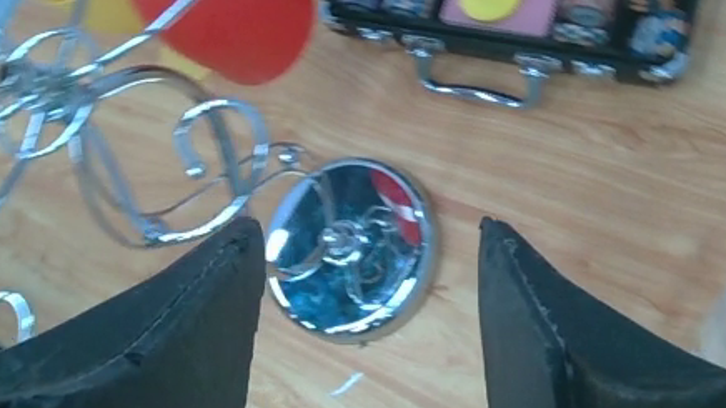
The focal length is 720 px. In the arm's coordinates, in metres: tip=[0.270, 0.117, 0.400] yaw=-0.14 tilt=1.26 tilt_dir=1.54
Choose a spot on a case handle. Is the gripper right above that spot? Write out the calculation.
Case handle: pixel (537, 65)
Spot straight below the gripper: (568, 367)
Error right in the picture ≈ 0.000 m
Error up in the picture ≈ 0.213 m
Picture right, in the arm's axes = (cos(yaw), sin(yaw)) = (cos(-0.14), sin(-0.14)) = (0.990, -0.140)
Picture up, in the arm's axes = (-sin(yaw), cos(yaw)) = (0.140, 0.990)
Move = error right × picture right + error up × picture up = 0.000 × (0.990, -0.140) + 0.213 × (0.140, 0.990) = (0.030, 0.211) m
New position = tip + move = (0.270, 0.117) + (0.030, 0.211) = (0.300, 0.328) m
Length of the move = √(0.030² + 0.211²) = 0.213 m
Lined up (within 0.02 m)? 0.213 ≥ 0.02, so no
